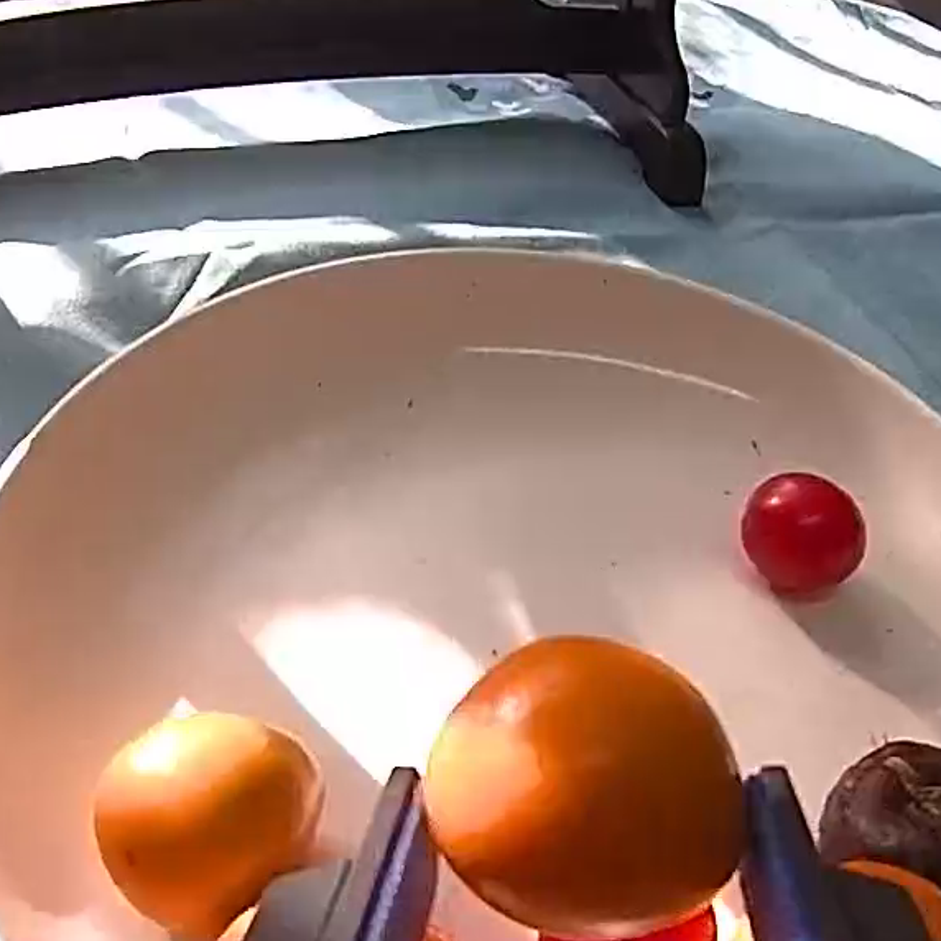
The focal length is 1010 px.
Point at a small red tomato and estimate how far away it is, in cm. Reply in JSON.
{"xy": [803, 532], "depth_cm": 23.7}
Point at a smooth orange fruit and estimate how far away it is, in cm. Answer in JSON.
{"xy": [586, 750], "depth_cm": 11.1}
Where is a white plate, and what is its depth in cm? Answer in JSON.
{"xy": [421, 413], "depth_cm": 26.5}
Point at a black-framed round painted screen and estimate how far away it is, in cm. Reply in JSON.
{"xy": [250, 28], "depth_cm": 34.4}
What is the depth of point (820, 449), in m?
0.279
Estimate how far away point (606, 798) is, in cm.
10.9
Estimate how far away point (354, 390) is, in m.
0.260
